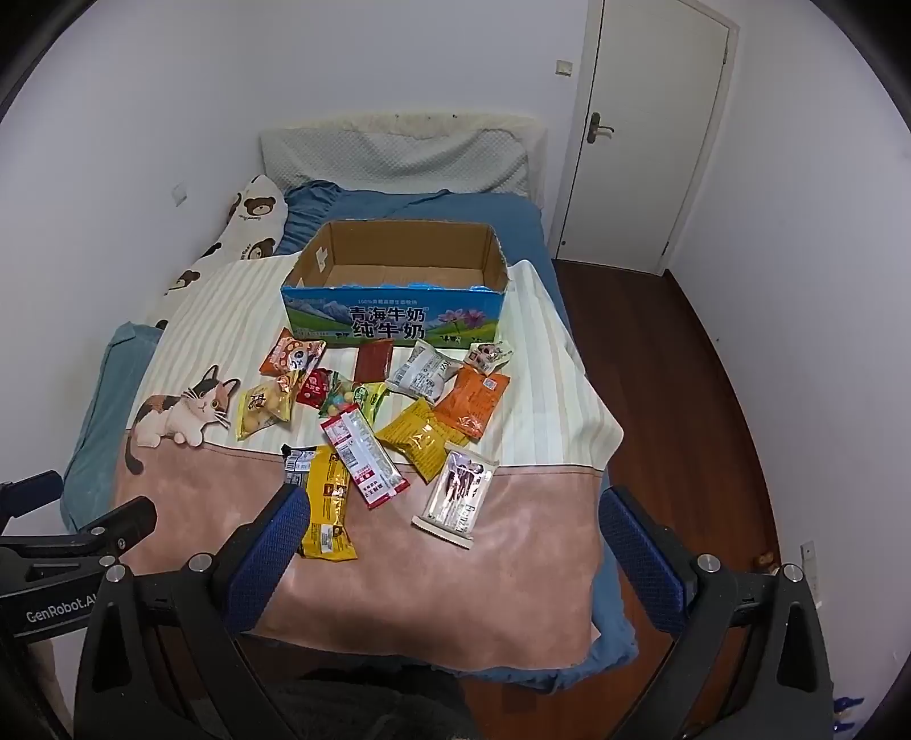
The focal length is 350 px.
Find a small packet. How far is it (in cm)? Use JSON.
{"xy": [450, 512], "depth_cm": 42.2}
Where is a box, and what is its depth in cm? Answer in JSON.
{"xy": [399, 260], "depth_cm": 69.8}
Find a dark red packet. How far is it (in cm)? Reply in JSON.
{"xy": [374, 356], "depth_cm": 53.8}
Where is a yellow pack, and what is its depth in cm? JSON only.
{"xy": [327, 541], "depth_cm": 39.2}
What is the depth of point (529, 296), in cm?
63.8
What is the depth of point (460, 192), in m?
1.661
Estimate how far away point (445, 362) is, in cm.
54.1
